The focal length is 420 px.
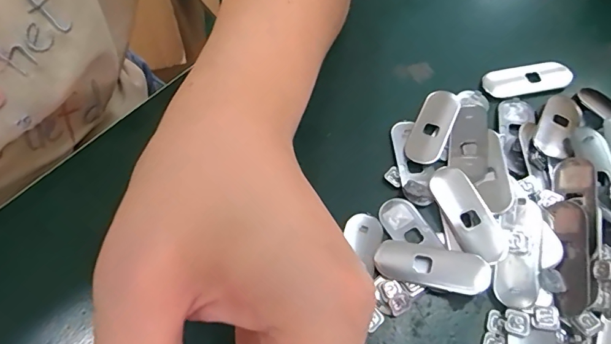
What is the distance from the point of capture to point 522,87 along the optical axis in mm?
241

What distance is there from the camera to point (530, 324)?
0.586ft

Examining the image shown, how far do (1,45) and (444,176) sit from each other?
0.709ft

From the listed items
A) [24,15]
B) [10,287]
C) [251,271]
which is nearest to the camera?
[251,271]

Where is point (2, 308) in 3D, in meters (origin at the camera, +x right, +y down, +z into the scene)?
(-0.180, 0.081, 0.247)

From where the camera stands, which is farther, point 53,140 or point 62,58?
point 53,140

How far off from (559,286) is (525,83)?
11.8cm

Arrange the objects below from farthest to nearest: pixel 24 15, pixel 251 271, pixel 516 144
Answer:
1. pixel 516 144
2. pixel 24 15
3. pixel 251 271

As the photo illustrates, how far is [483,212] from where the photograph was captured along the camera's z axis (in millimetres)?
197

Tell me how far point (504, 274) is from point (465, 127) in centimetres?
8.0

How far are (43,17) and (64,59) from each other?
22mm

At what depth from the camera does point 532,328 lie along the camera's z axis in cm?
17.8

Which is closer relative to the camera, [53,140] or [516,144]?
[516,144]

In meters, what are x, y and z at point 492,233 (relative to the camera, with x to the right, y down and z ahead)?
(0.087, 0.029, 0.194)

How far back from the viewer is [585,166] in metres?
0.20

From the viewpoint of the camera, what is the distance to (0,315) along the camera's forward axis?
0.806ft

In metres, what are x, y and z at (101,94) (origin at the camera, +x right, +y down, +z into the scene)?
(-0.131, -0.050, 0.266)

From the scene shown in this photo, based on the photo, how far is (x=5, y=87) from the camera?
19.6 cm

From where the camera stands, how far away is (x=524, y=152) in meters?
0.21

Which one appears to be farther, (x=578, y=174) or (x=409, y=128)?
(x=409, y=128)

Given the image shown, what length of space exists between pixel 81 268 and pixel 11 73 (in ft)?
0.44

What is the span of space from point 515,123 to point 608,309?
9.9 cm

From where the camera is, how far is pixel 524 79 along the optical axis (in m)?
0.24
